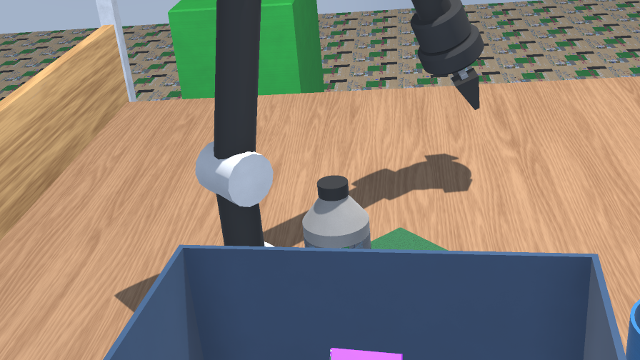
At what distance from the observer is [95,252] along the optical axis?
920 mm

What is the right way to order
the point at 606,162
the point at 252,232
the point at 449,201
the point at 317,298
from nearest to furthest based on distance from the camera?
the point at 317,298, the point at 252,232, the point at 449,201, the point at 606,162

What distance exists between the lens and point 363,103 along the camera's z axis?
1310 millimetres

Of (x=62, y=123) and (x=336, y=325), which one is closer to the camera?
(x=336, y=325)

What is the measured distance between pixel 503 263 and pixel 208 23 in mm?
1492

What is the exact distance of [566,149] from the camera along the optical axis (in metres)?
1.073

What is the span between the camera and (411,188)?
1.005 m

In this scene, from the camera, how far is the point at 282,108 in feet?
4.345

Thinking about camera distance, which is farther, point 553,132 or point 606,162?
point 553,132

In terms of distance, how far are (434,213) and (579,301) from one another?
413 mm

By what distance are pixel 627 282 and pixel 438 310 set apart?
1.035 feet

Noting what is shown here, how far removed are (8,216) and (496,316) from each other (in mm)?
695

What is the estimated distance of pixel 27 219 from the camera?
3.332 feet

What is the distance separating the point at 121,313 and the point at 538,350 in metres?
0.442

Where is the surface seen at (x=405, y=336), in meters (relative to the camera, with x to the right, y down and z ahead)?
(0.064, 0.117, 0.568)

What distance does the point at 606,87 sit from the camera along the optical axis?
1284 millimetres

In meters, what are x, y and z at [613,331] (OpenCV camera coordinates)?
(0.170, 0.088, 0.440)

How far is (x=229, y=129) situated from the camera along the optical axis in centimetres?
73.8

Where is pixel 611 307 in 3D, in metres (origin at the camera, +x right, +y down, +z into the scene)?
(0.176, 0.077, 0.461)

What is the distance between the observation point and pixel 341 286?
22.01 inches

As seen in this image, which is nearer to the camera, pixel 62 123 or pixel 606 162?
pixel 606 162

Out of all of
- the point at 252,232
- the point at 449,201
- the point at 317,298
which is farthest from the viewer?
the point at 449,201

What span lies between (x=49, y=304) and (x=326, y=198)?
0.337 m
